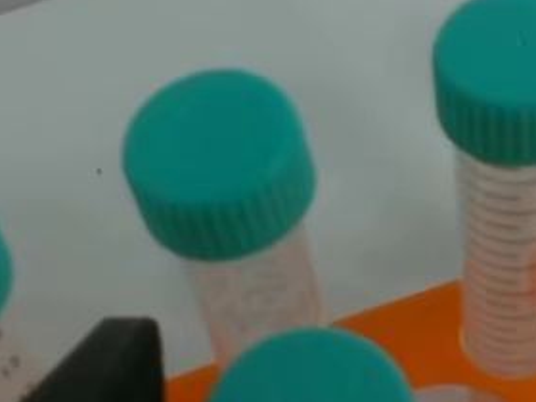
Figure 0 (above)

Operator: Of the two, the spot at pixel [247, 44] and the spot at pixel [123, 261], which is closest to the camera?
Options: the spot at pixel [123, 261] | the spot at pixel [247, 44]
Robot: the spot at pixel [123, 261]
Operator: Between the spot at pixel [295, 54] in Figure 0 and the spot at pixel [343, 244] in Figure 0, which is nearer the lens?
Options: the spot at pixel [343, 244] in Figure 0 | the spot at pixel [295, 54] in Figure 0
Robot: the spot at pixel [343, 244] in Figure 0
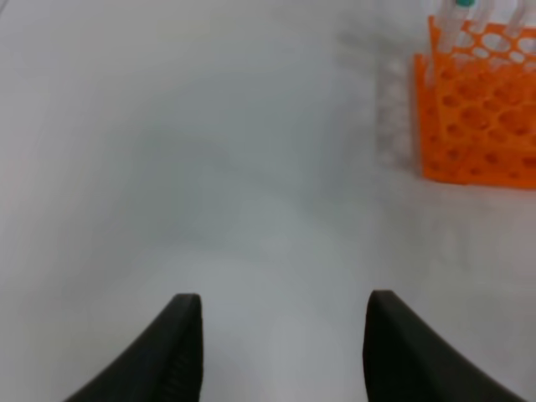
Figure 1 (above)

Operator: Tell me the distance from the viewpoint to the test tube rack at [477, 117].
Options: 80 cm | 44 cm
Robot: 44 cm
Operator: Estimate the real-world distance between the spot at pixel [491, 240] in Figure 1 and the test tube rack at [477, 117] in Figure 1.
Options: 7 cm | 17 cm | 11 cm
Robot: 11 cm
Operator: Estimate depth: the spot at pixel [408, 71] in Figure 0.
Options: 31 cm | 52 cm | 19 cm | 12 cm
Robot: 31 cm
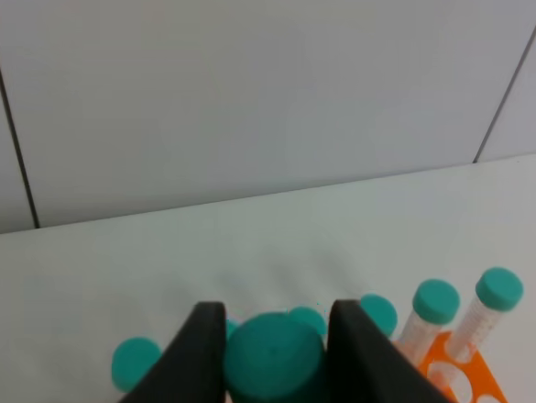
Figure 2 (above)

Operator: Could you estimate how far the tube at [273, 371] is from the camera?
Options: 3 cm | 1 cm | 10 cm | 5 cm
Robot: 10 cm
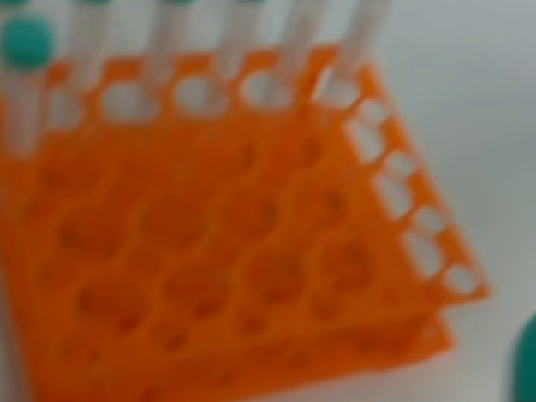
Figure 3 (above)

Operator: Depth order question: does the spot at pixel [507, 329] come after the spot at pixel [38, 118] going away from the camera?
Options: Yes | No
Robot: Yes
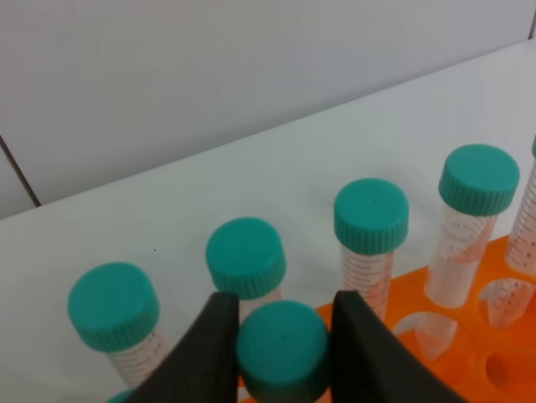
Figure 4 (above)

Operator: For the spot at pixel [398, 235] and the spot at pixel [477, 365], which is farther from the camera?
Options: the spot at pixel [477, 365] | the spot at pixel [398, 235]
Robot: the spot at pixel [477, 365]
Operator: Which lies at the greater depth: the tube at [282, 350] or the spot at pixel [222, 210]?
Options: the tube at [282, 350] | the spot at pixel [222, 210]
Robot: the spot at pixel [222, 210]
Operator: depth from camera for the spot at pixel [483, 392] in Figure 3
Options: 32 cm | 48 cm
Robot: 48 cm
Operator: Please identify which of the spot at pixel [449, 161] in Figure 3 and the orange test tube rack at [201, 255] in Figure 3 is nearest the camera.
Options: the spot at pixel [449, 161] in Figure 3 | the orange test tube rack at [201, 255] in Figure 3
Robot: the orange test tube rack at [201, 255] in Figure 3
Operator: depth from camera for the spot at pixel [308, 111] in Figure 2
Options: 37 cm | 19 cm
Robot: 37 cm
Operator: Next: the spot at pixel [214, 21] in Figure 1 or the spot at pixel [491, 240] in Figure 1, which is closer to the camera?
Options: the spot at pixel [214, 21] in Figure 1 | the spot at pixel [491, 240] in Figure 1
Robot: the spot at pixel [491, 240] in Figure 1
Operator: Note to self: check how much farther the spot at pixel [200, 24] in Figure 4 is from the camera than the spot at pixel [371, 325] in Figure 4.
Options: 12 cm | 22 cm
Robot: 22 cm
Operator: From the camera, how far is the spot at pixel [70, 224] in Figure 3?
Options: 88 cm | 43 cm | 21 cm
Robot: 43 cm
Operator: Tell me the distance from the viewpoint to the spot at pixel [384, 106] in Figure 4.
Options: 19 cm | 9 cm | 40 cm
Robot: 40 cm
